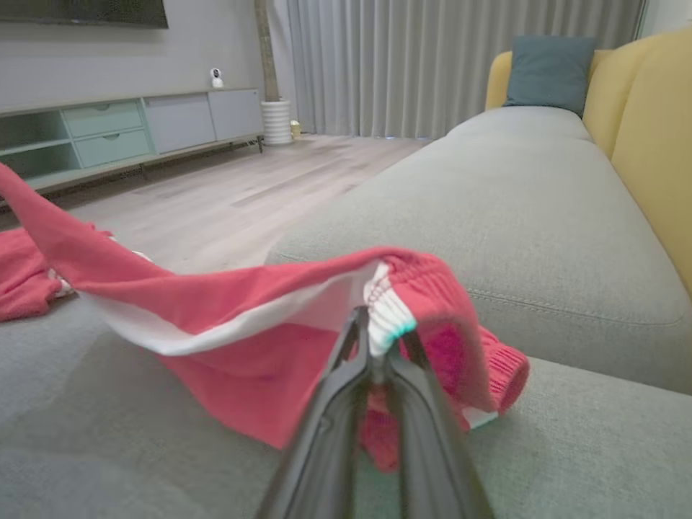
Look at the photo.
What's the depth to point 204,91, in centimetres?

253.9 centimetres

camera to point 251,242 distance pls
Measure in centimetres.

142.8 centimetres

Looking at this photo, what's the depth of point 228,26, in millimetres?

3020 millimetres

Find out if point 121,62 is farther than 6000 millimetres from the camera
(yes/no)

no

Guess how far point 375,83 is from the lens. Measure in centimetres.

353.8 centimetres

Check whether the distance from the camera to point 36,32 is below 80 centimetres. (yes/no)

no

